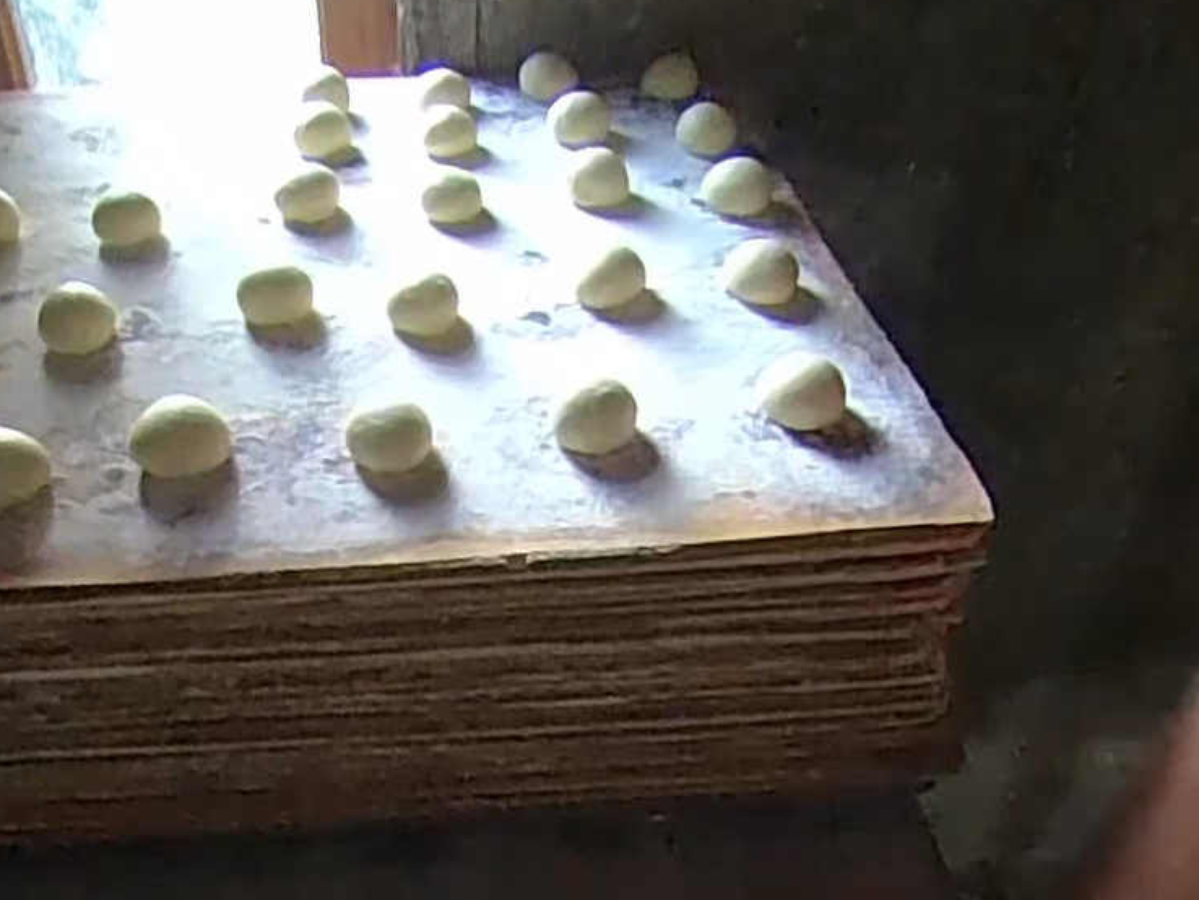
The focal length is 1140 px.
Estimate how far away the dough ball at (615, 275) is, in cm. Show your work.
Opposite edges: (575, 287), (646, 287)
True size ≈ 3.2 cm
Apparent size = 646 - 575 = 71 px
Distance from the camera = focal length * true size / apparent size = 1140 * 3.2 / 71 = 51.4 cm
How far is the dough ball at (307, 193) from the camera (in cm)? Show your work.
Opposite edges: (274, 198), (339, 197)
True size ≈ 3.4 cm
Apparent size = sqrt((339 - 274)^2 + (198 - 197)^2) = 65 px
Distance from the camera = focal length * true size / apparent size = 1140 * 3.4 / 65 = 59.6 cm
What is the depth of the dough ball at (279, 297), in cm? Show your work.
Opposite edges: (236, 297), (313, 297)
True size ≈ 3.5 cm
Apparent size = 313 - 236 = 77 px
Distance from the camera = focal length * true size / apparent size = 1140 * 3.5 / 77 = 51.8 cm
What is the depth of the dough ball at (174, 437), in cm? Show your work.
Opposite edges: (128, 437), (232, 437)
True size ≈ 4.0 cm
Apparent size = 232 - 128 = 104 px
Distance from the camera = focal length * true size / apparent size = 1140 * 4.0 / 104 = 43.8 cm
